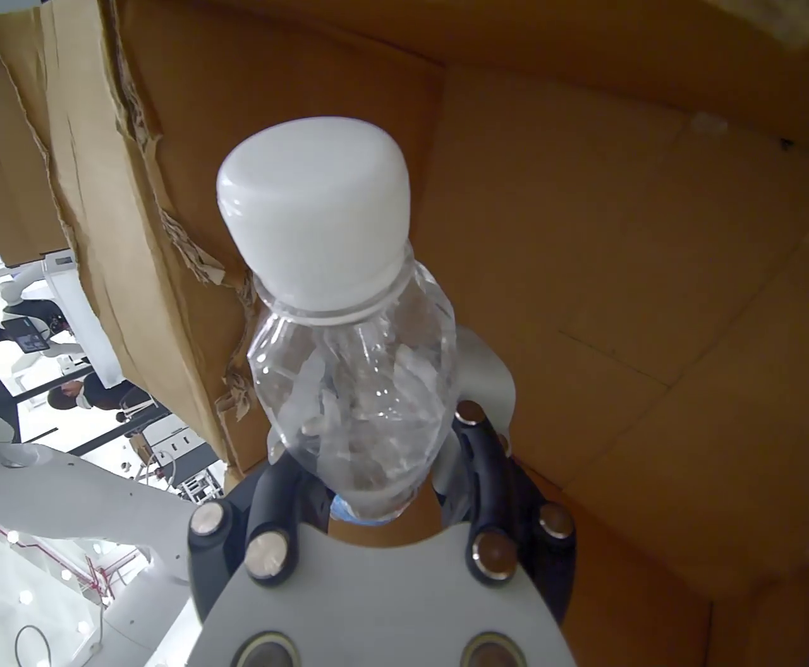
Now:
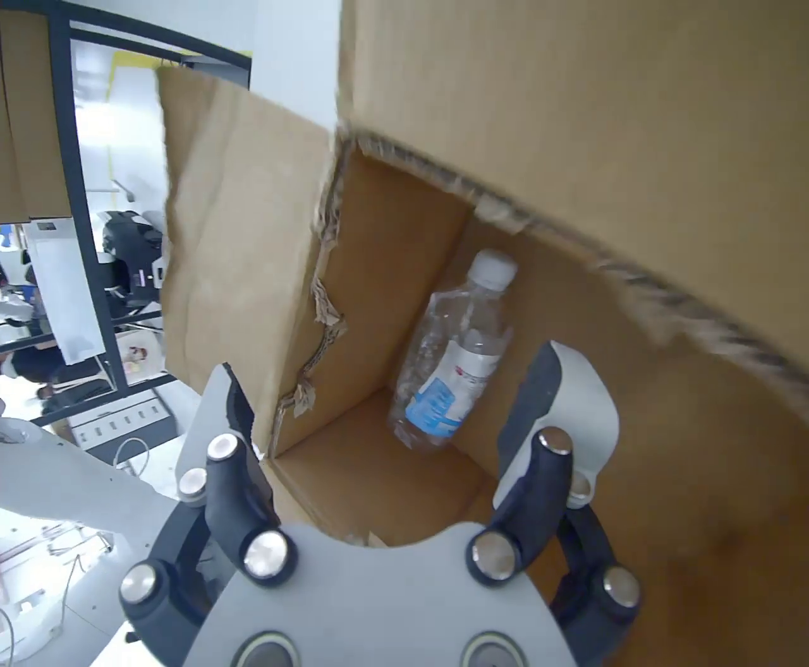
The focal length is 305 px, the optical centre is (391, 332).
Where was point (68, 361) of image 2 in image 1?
[106, 384]
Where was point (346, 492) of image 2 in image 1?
hidden
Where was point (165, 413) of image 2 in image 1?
hidden
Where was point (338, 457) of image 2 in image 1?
hidden
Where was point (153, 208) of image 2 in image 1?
hidden
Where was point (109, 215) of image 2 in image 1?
hidden
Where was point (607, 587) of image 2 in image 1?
on the gripper
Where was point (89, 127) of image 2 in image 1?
hidden
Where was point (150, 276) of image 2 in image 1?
hidden
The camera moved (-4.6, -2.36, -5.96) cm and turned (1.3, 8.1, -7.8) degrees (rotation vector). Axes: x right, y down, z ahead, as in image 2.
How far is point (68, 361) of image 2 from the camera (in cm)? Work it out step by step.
Same point in image 1: (106, 384)
Lens distortion: too large to triangulate
Estimated depth ~ 66.5 cm
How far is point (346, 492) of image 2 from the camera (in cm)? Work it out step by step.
Same point in image 1: hidden, so can't triangulate
Estimated depth ~ 23.9 cm
